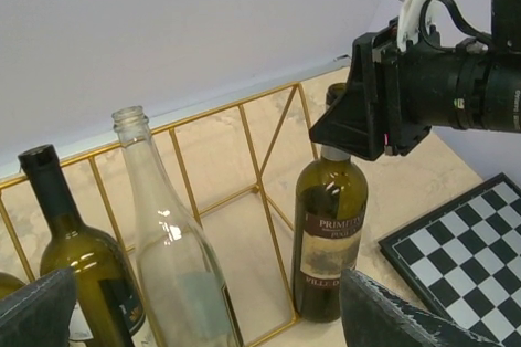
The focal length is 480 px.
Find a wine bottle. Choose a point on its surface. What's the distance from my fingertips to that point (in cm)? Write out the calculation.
Where the fingertips would meet: pixel (206, 278), depth ≈ 14.8 cm
Wine bottle: pixel (184, 286), depth ≈ 45.0 cm
Forward = object depth - fingertip depth = 45.0 - 14.8 = 30.2 cm
Right of the fingertips ≈ -3.7 cm
Down from the fingertips ≈ 5.8 cm
Distance = √(forward² + right² + down²) = √(30.2² + (-3.7)² + 5.8²) = 31.0 cm
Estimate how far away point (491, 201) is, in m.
0.764
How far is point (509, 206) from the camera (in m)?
0.768
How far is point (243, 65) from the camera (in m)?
0.811
